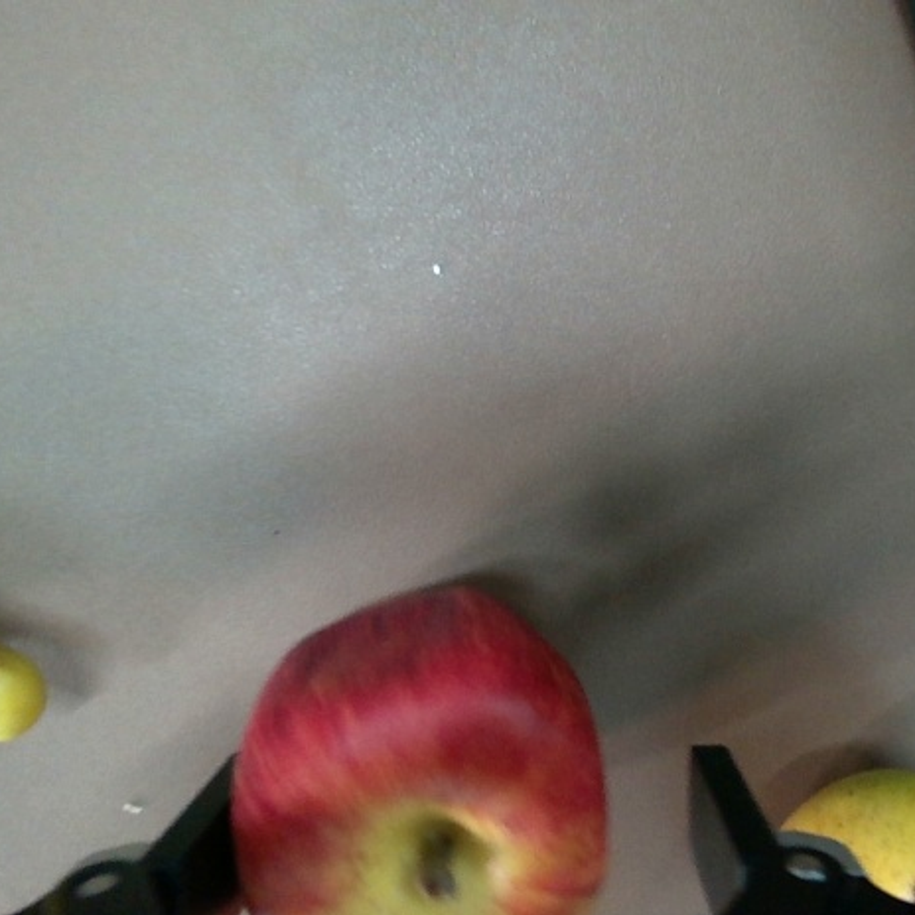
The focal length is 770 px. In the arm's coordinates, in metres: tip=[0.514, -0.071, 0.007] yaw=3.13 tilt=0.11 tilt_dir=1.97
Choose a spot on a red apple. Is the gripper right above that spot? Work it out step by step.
Red apple: at (421, 781)
Spot straight below the gripper: (484, 770)
Offset right in the picture ≈ -0.008 m
Offset up in the picture ≈ 0.025 m
Picture right, in the arm's axes = (cos(yaw), sin(yaw)) = (cos(3.13), sin(3.13)) = (-1.000, 0.012)
Picture up, in the arm's axes = (-sin(yaw), cos(yaw)) = (-0.012, -1.000)
Move = offset right × picture right + offset up × picture up = -0.008 × (-1.000, 0.012) + 0.025 × (-0.012, -1.000) = (0.008, -0.025) m
Goal = tip + move = (0.514, -0.071) + (0.008, -0.025) = (0.522, -0.096) m
Length of the move = √(0.008² + (-0.025)²) = 0.026 m
Lined up (within 0.02 m)? 0.026 ≥ 0.02, so no
